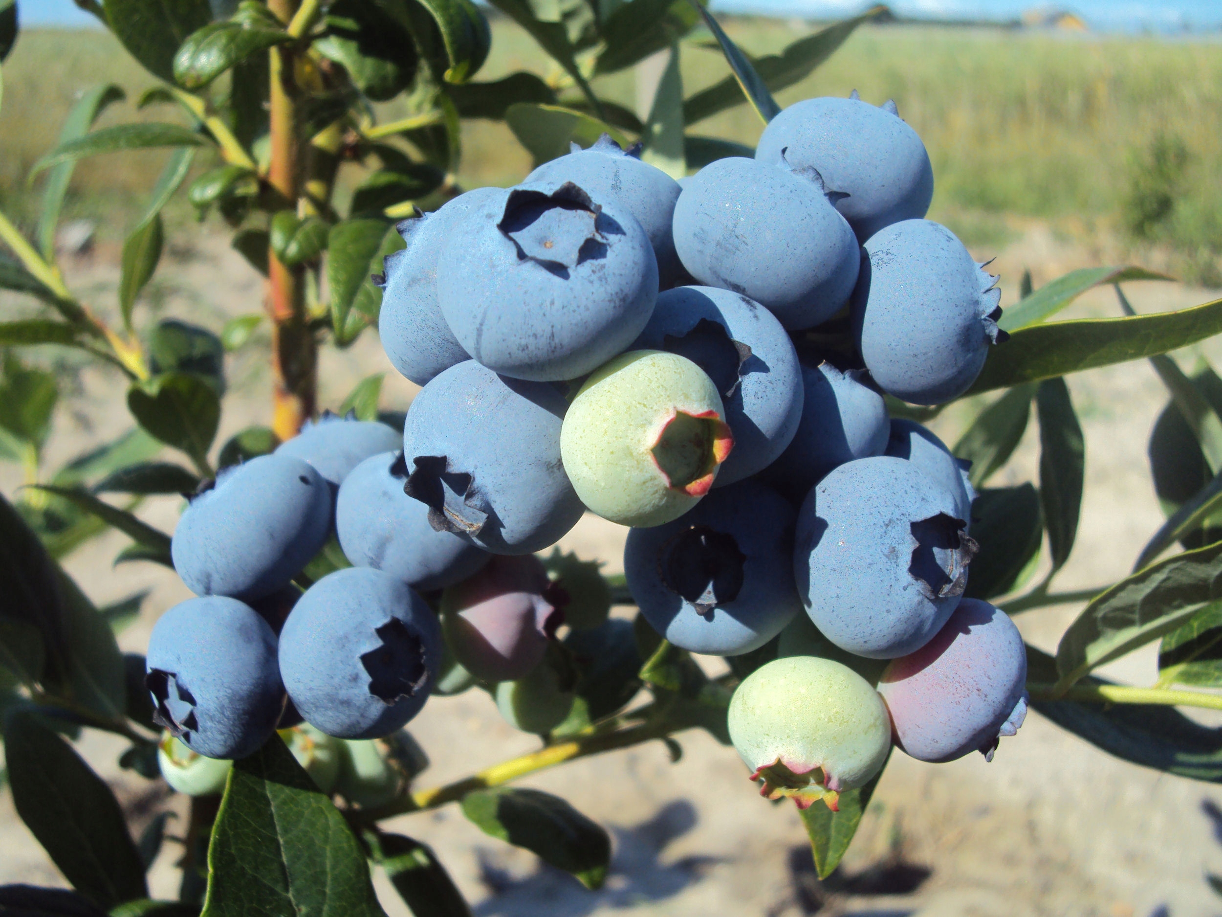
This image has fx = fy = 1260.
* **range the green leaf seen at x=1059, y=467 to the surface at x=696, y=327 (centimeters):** 9
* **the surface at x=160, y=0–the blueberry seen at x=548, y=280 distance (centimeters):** 10
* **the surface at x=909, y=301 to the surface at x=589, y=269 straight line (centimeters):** 3
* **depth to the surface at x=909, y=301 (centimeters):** 11
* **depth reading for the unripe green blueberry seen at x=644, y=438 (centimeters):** 10
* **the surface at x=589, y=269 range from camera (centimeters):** 10
